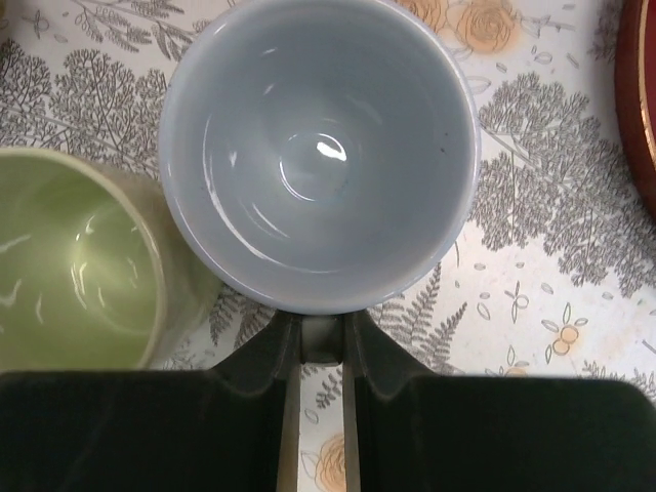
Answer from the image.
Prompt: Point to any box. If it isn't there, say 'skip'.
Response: skip

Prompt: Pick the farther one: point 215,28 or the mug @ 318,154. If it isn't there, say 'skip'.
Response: the mug @ 318,154

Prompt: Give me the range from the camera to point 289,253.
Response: 13.2 cm

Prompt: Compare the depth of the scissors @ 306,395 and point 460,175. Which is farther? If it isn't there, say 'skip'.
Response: skip

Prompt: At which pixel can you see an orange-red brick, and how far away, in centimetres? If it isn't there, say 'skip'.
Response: skip

